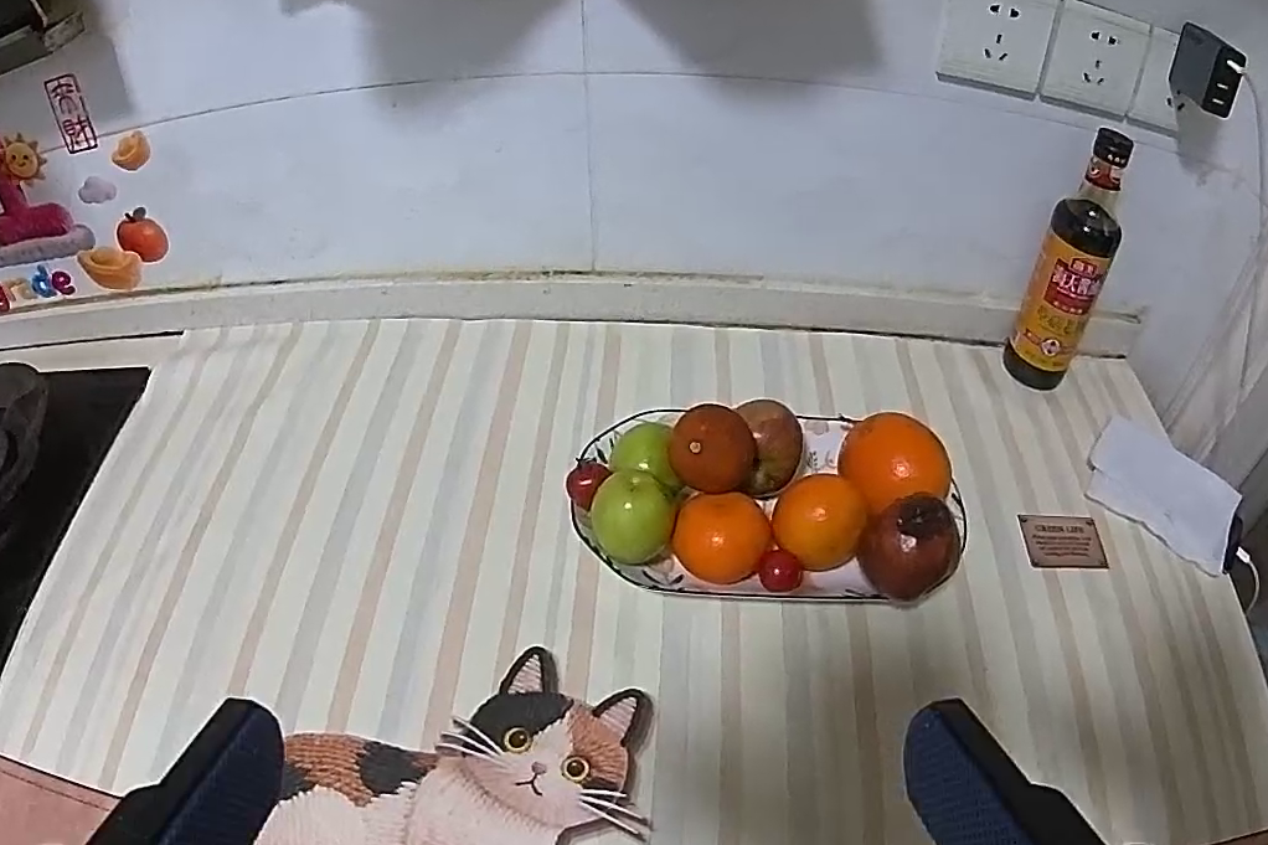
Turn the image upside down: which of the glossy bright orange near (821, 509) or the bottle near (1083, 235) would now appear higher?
The glossy bright orange.

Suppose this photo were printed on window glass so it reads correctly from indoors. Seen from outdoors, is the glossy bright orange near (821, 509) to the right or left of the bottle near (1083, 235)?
Right.

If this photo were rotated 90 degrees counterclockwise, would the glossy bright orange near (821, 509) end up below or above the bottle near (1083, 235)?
Below.

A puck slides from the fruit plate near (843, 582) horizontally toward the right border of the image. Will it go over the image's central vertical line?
No.

